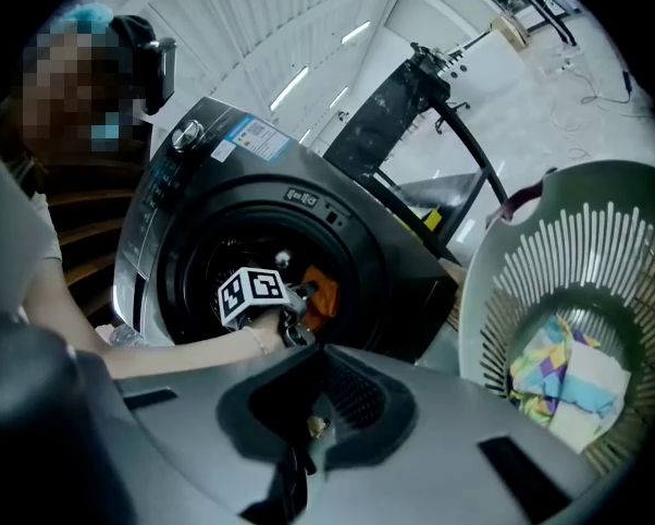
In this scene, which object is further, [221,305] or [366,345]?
[366,345]

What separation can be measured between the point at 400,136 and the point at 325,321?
1.923 feet

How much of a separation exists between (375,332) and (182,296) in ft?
1.44

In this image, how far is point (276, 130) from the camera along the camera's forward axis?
9.77 inches

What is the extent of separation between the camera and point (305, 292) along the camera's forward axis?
30.6cm

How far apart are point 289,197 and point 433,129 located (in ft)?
10.97

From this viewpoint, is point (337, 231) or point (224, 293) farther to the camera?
point (337, 231)

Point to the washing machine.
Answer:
(194,192)

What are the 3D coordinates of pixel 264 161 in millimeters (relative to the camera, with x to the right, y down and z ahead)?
(-107, -173, 246)

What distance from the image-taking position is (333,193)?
28.6cm

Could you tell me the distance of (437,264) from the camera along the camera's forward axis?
37.7 centimetres

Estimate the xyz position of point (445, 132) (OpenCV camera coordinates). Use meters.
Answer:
(1.678, -1.857, 1.671)

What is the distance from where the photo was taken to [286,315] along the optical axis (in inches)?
9.94

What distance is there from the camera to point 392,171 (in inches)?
107.03

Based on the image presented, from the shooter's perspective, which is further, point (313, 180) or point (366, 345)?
point (366, 345)

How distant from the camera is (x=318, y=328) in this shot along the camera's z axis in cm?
44.8

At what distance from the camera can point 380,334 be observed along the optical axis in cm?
37.2

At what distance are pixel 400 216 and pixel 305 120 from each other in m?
5.39

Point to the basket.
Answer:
[584, 279]

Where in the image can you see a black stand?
(394, 105)
